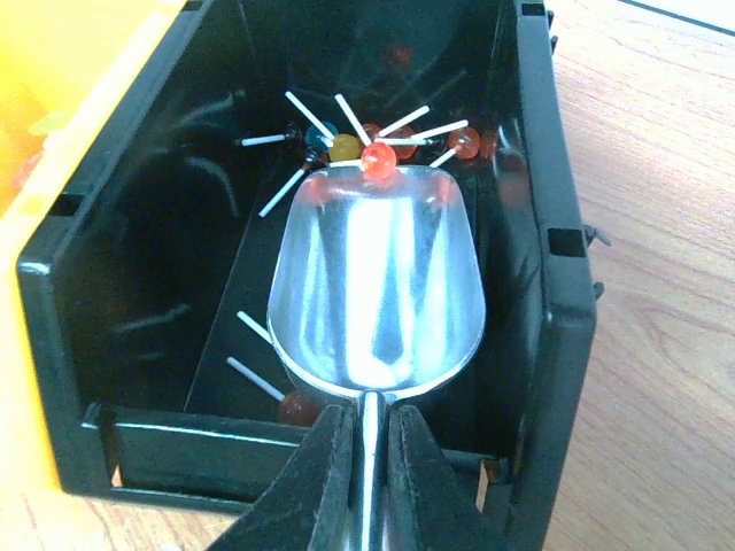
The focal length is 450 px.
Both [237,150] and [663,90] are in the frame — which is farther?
[663,90]

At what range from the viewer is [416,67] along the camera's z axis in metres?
0.192

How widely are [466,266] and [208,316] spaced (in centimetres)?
10.0

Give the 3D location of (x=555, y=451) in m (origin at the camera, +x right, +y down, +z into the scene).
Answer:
(0.039, 0.037, 0.092)

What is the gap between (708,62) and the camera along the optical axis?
0.240m

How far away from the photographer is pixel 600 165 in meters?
0.205

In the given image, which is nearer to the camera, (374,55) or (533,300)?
(533,300)

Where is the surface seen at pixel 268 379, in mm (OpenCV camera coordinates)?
(-35, 37, 159)

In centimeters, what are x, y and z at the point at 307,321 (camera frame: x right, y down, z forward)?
(-1.5, 1.2, 11.3)

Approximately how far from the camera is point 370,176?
5.53 inches

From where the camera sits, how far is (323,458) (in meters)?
0.067

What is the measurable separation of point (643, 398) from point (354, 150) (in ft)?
0.477

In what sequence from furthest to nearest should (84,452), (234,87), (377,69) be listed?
1. (377,69)
2. (234,87)
3. (84,452)

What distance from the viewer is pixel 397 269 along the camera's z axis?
0.121 meters

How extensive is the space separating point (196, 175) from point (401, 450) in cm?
12.0

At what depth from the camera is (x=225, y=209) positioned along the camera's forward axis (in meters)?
0.176

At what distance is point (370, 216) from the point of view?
0.132m

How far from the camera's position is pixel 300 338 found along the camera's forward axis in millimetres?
111

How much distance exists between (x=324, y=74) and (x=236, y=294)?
10.7cm

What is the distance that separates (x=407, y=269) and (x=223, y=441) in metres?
0.063

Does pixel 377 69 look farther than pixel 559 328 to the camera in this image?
Yes

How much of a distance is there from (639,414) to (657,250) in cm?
7.0

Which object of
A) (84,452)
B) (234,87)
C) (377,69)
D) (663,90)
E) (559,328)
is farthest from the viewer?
(663,90)
